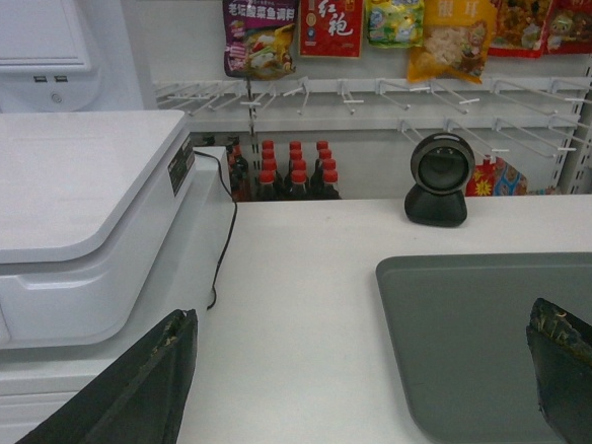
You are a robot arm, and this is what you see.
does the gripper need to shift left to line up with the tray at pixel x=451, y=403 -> no
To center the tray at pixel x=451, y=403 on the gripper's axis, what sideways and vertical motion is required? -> right 4.1in, then down 9.5in
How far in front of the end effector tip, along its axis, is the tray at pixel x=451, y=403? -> 6.0in
